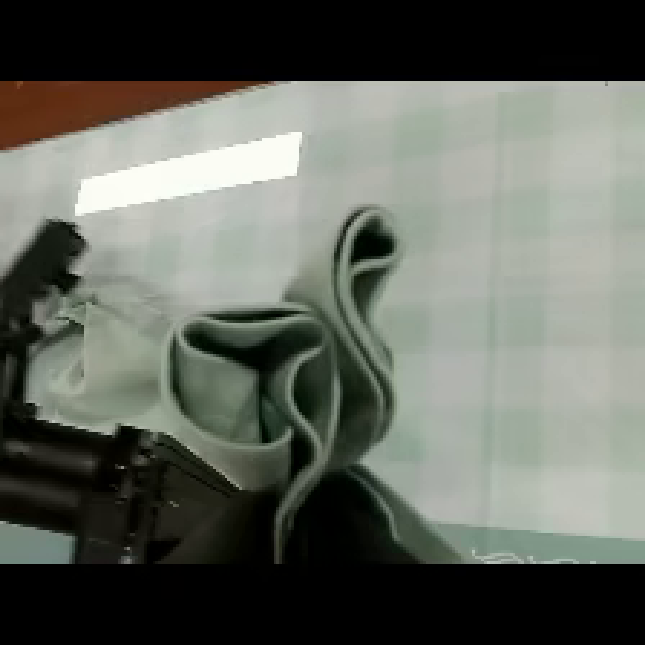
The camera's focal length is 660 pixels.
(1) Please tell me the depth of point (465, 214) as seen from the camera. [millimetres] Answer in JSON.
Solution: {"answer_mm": 476}
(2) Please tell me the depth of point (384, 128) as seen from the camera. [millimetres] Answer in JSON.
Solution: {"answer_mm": 528}
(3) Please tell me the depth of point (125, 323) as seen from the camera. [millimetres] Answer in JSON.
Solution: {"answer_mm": 574}
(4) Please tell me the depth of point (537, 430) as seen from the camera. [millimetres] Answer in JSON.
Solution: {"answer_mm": 408}
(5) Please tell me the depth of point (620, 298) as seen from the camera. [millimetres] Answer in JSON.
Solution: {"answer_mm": 409}
